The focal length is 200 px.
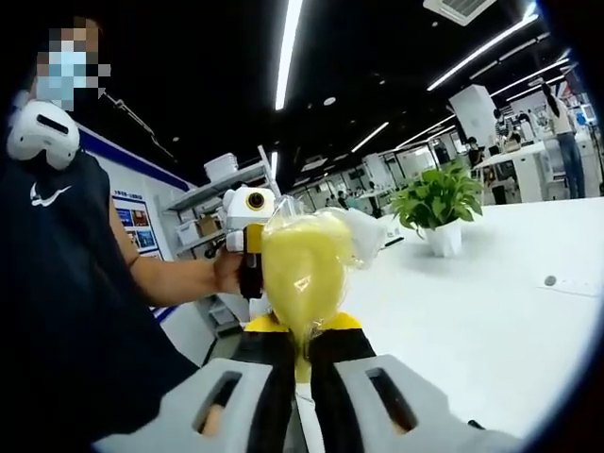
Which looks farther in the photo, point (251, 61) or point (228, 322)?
point (228, 322)

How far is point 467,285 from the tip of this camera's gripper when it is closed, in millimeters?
522

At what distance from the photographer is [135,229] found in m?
1.483

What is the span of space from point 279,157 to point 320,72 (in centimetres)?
266.2

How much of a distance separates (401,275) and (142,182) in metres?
2.693

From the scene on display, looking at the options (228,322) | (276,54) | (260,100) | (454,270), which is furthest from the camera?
(260,100)

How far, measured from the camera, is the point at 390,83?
272.9 centimetres

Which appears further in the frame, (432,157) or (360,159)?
(360,159)

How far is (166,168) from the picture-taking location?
2.546 metres

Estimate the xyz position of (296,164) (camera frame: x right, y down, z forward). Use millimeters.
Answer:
(-184, -1599, 5328)

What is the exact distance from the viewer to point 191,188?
11.474 ft

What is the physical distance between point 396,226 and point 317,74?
234.1 cm

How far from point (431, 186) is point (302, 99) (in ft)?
9.461

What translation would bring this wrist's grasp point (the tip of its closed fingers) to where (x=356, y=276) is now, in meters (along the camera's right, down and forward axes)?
(0.220, 0.179, 0.703)

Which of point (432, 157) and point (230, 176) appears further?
point (432, 157)

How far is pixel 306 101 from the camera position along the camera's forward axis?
2.814m

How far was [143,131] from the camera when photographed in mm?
1715

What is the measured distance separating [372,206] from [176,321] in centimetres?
540.3

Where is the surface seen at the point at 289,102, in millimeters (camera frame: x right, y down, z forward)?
(-222, -1881, 2702)

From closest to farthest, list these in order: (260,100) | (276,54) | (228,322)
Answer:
1. (276,54)
2. (228,322)
3. (260,100)

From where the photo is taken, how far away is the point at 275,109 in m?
2.772

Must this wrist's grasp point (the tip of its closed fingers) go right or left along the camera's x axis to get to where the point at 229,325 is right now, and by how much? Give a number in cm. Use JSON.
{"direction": "left", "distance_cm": 94.9}

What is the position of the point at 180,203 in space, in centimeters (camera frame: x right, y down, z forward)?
(-155.0, -24.4, 216.5)

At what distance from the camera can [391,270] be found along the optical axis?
0.728 meters

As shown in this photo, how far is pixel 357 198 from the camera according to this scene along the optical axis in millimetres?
5586

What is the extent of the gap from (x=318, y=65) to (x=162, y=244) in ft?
9.819

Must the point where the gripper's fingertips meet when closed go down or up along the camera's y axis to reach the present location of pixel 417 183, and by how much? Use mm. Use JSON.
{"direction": "up", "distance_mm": 190}
